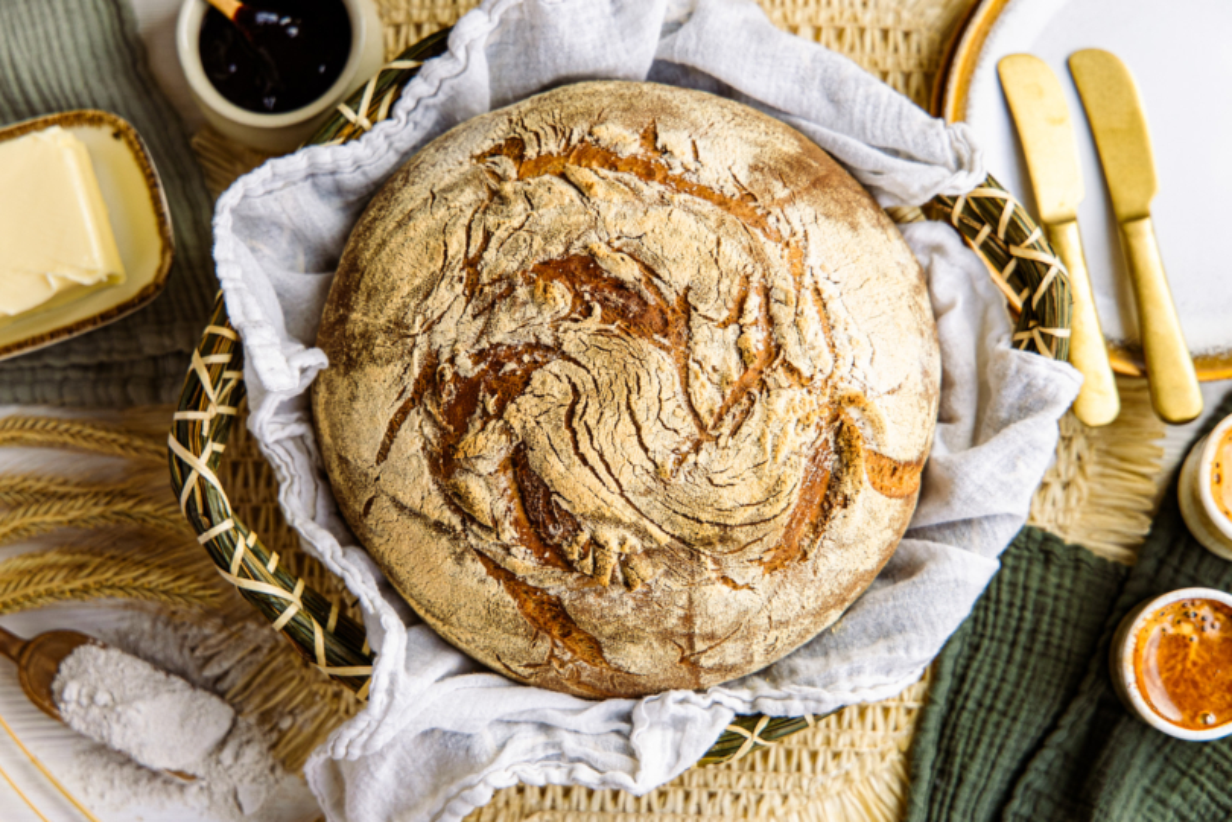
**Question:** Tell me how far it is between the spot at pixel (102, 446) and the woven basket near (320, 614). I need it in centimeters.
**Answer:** The spot at pixel (102, 446) and the woven basket near (320, 614) are 14.7 centimeters apart.

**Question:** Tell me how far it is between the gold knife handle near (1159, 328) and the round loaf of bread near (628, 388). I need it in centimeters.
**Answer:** The gold knife handle near (1159, 328) and the round loaf of bread near (628, 388) are 25.7 centimeters apart.

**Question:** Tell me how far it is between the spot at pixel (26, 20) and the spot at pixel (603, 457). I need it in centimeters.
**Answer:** The spot at pixel (26, 20) and the spot at pixel (603, 457) are 33.1 centimeters apart.

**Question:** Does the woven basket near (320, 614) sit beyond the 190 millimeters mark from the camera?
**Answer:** Yes.

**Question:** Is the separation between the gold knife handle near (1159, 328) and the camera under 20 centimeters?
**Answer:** No.

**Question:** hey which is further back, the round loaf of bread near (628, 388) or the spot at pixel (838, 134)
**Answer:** In terms of distance to the camera, between the round loaf of bread near (628, 388) and the spot at pixel (838, 134) the larger belongs to the spot at pixel (838, 134).

